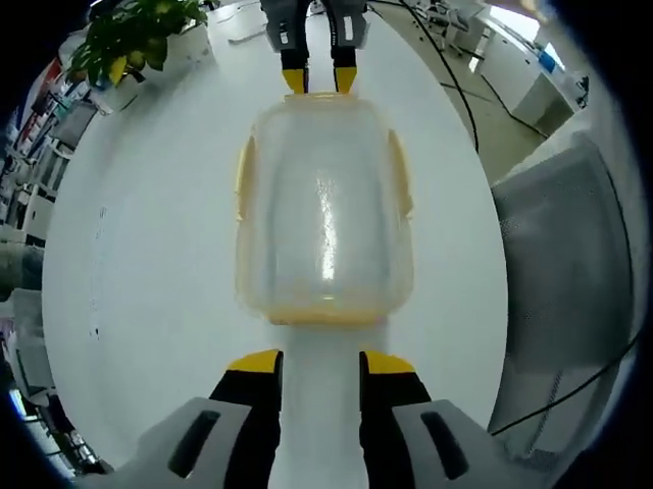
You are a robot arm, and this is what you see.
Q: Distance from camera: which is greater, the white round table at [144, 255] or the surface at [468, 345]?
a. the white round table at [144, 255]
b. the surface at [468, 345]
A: a
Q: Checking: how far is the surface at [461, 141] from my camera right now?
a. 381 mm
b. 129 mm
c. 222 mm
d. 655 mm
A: c
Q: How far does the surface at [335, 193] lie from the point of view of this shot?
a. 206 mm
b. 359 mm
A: a
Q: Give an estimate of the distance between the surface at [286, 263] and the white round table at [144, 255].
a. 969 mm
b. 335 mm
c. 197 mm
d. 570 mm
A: c
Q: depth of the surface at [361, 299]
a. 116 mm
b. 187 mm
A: b
